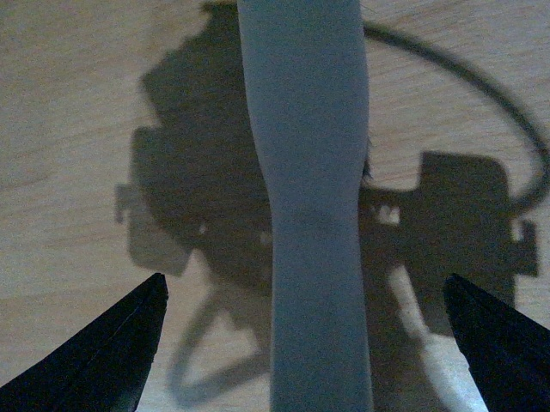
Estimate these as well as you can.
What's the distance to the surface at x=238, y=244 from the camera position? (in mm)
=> I'd estimate 158 millimetres.
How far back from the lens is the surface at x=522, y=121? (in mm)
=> I'd estimate 127 millimetres.
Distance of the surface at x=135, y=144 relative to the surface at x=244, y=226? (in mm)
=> 75 millimetres
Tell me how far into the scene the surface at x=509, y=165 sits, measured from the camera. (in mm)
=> Close to 128 millimetres.
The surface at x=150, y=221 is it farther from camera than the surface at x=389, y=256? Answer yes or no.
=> Yes.
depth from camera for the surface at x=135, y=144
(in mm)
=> Around 178 millimetres.
